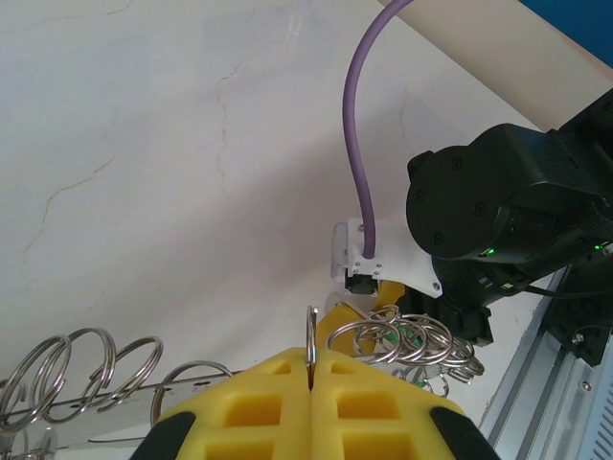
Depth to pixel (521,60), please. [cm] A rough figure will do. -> 67 centimeters
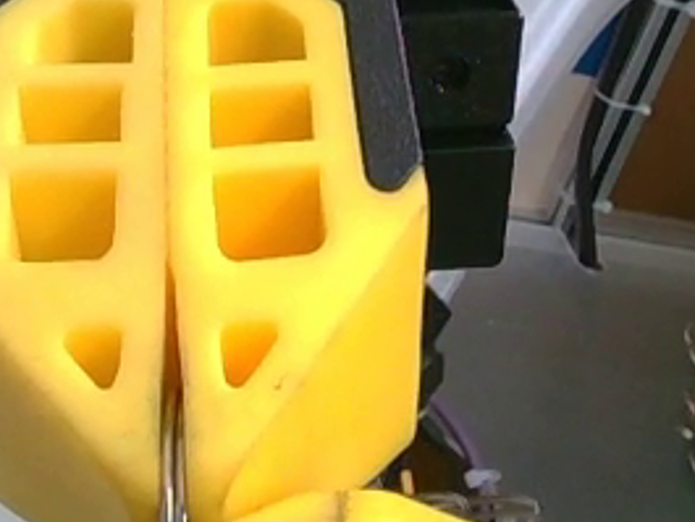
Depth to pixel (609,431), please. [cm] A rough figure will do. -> 64 centimeters
